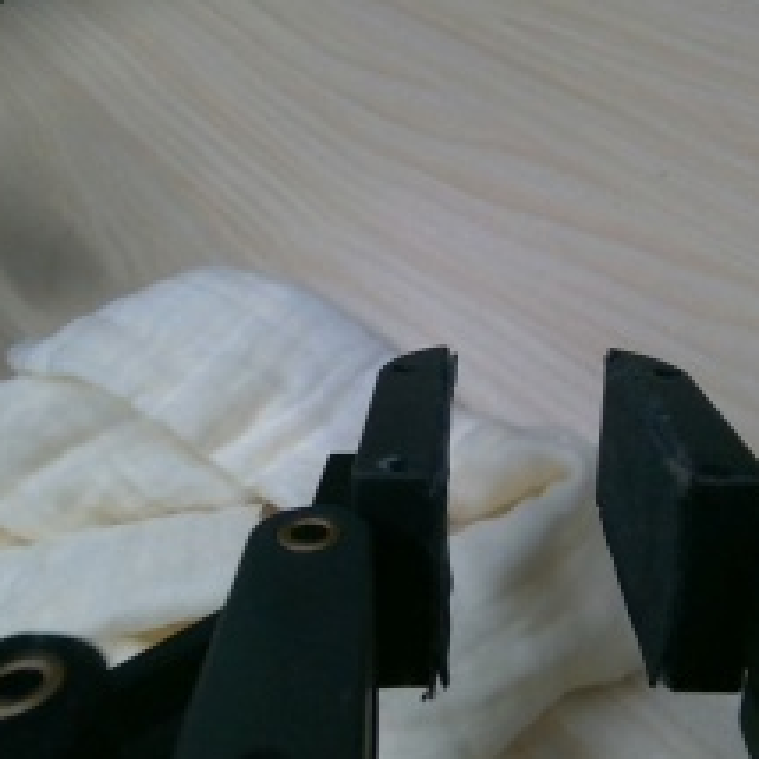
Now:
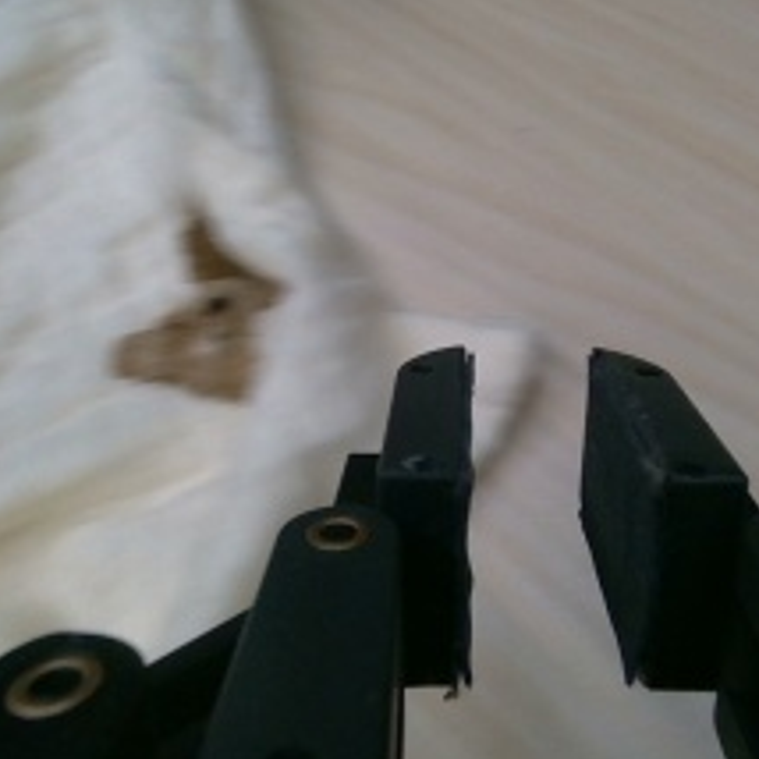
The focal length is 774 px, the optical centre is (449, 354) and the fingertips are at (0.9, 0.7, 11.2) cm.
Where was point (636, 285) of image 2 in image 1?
out of view
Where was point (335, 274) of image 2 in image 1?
[494, 314]
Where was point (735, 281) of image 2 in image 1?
out of view
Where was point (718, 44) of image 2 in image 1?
out of view
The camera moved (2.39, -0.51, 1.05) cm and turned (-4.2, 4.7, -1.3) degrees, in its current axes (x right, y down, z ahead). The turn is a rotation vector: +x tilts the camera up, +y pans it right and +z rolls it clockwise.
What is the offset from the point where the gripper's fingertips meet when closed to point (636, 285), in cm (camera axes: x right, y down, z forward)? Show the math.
In image 1: out of view, so can't triangulate
Estimated depth ≈ 18.5 cm
Right of the camera = (x − centre x) × depth / focal length = (636 − 449) × 18.5 / 774 = 4.5 cm
Down from the camera = (y − centre y) × depth / focal length = (285 − 354) × 18.5 / 774 = -1.6 cm
From the fingertips = (right, down, depth) − fingertips = (4.5, -1.6, 18.5) − (0.9, 0.7, 11.2) = (3.6, -2.3, 7.3) cm
Between the fingers? no
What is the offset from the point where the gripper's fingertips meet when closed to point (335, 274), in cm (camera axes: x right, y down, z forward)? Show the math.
In image 1: (494, 314)
Lens distortion: small
Without the rotation = (494, 314) rotated by (4.2, -4.7, 1.3) degrees = (432, 257)
Disparity in x = 432 − 335 = 97 px
Pixels from centre = 432 − 449 = -17 px
Depth = (focal length × move right − pixels from centre × move ahead) / disparity = (774 × 2.39 − (-17) × 1.05) / 97 = (1849.86 − (-17.85)) / 97 = 1867.71 / 97 = 19.3 cm
Right of the camera = (x − centre x) × depth / focal length = (335 − 449) × 19.3 / 774 = -2.8 cm
Down from the camera = (y − centre y) × depth / focal length = (274 − 354) × 19.3 / 774 = -2.0 cm
From the fingertips = (right, down, depth) − fingertips = (-2.8, -2.0, 19.3) − (0.9, 0.7, 11.2) = (-3.7, -2.7, 8.1) cm
Between the fingers? no
